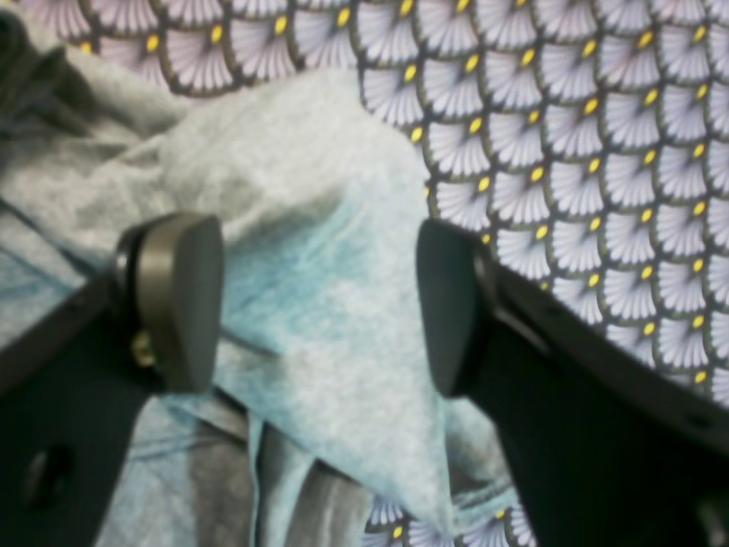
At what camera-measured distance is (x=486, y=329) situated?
0.272ft

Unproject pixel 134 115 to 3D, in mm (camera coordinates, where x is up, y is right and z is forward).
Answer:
(66, -96, 170)

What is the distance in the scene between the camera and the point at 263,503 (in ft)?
0.576

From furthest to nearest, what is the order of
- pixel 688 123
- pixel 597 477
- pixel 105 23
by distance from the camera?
pixel 688 123, pixel 105 23, pixel 597 477

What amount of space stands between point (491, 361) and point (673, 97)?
0.663ft

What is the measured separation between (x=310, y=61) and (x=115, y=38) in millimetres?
80

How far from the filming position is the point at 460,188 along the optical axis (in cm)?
20.0

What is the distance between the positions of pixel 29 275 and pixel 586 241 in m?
0.252

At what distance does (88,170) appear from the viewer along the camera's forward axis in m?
0.168

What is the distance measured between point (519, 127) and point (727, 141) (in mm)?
106

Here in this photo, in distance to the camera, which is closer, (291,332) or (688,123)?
(291,332)

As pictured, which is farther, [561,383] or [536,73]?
[536,73]

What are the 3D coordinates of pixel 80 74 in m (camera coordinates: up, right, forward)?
(0.080, -0.114, 0.159)

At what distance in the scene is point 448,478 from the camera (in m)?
0.211

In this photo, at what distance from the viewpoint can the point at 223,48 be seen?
0.569 ft

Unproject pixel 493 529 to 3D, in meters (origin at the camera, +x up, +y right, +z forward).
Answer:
(-0.132, 0.066, 0.229)

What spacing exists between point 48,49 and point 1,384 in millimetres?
146

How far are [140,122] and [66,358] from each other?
0.462ft

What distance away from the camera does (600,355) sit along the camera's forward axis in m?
0.068

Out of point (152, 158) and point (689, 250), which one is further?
point (689, 250)

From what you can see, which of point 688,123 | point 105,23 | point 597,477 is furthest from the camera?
point 688,123

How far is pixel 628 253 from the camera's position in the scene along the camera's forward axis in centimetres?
22.2

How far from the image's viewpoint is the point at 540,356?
0.073m
